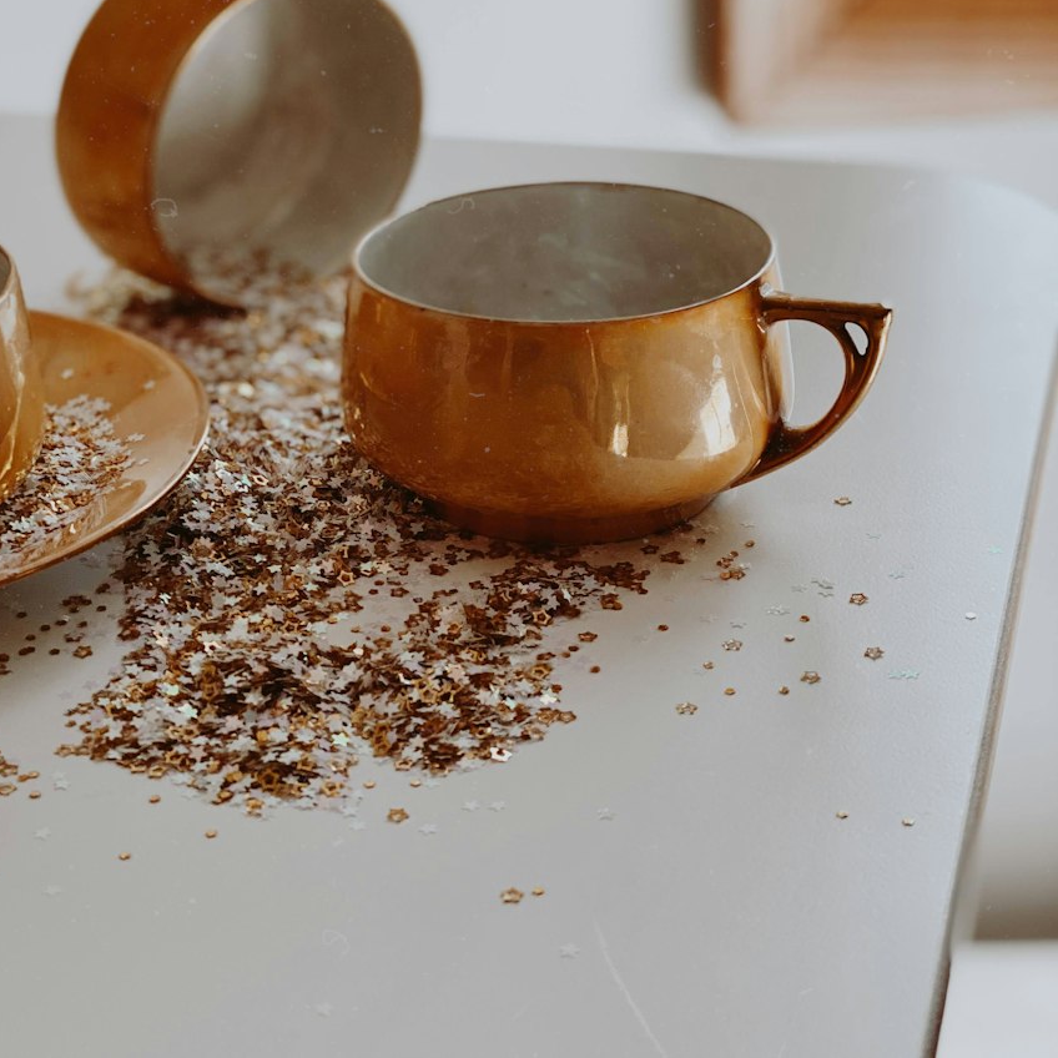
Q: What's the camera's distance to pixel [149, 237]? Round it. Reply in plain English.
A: 69 cm, roughly.
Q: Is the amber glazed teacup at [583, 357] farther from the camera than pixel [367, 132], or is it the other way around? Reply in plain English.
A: Looks like pixel [367, 132].
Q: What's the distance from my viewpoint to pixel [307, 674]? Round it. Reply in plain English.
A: 52 cm.
